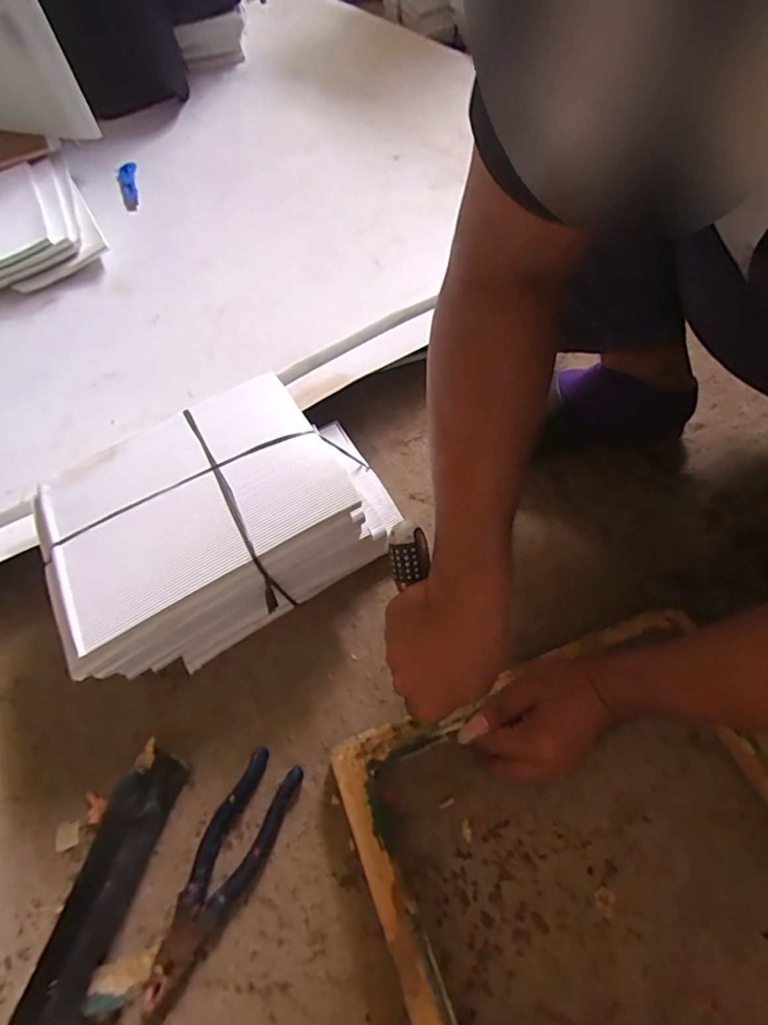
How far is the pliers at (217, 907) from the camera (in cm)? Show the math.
Edges: (268, 755), (143, 1020)
True size across the view ≈ 25.3 cm
Size in the image = √((268 - 143)² + (1020 - 755)²) = 293 px
Focal length ≈ 520 px
Depth = focal length × true size / size in the image = 520 × 25.3 / 293 = 44.9 cm
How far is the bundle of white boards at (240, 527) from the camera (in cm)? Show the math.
Edges: (58, 632), (366, 462)
True size across the view ≈ 38.6 cm
Size in the image = √((366 - 58)² + (632 - 462)²) = 352 px
Depth = focal length × true size / size in the image = 520 × 38.6 / 352 = 57.0 cm
